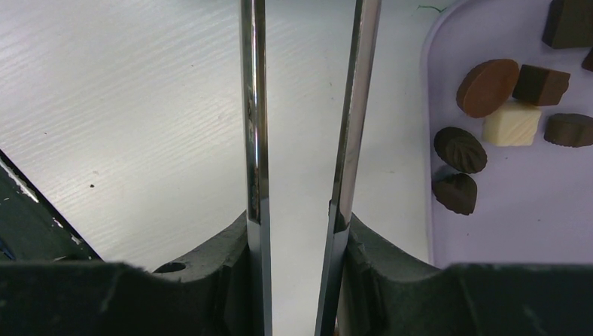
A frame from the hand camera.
<question>Which is closest to the camera between the spot at (77, 257) and the spot at (174, 50)?</question>
<answer>The spot at (174, 50)</answer>
<question>distance from camera to the spot at (135, 152), in cm?</question>
<answer>23.4 cm</answer>
<question>Would you say the spot at (528, 164) or the spot at (582, 38) is farther from the camera?</question>
<answer>The spot at (528, 164)</answer>
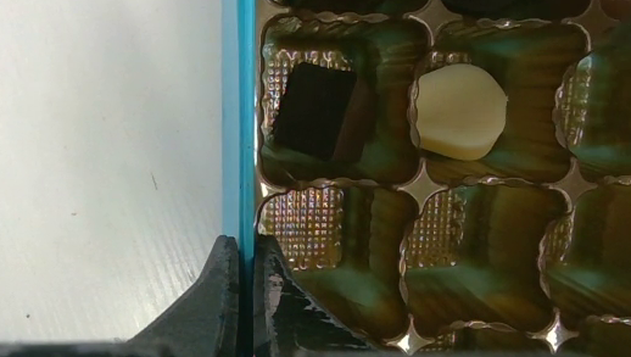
<question>distance from camera to the spot at (545, 63), in cm?</question>
<answer>20.3 cm</answer>
